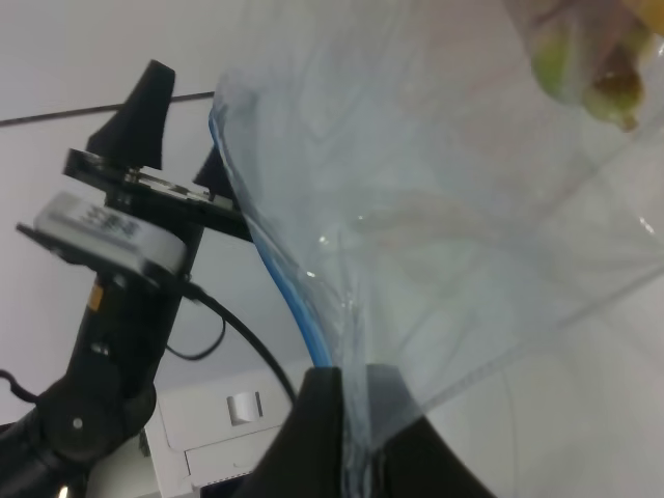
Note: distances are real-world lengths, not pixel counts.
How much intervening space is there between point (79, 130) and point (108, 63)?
89 millimetres

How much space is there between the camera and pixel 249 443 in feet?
4.655

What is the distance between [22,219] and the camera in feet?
2.553

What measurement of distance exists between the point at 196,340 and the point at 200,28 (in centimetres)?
44.1

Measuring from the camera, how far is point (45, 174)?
76.3 cm

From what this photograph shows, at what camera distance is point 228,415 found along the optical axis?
1382 mm

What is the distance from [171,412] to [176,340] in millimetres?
509

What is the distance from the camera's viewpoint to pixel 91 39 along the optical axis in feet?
2.306

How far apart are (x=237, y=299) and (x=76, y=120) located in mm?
312

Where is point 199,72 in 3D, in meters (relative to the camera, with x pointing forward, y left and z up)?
(0.733, 0.152, 0.211)

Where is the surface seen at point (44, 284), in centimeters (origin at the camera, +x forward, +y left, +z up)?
(81.8, 37.0, -4.1)

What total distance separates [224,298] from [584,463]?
2.034 feet

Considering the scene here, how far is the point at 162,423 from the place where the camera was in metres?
1.371

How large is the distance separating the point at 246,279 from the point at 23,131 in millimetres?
330

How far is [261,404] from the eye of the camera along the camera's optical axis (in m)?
1.378

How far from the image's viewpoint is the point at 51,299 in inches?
32.56

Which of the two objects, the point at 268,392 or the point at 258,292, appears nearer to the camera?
the point at 258,292

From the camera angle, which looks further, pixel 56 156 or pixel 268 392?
pixel 268 392

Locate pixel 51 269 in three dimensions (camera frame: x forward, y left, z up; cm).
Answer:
(81.1, 35.8, -2.1)

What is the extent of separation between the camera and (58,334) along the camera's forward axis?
2.784 feet

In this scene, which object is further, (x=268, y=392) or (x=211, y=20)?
(x=268, y=392)
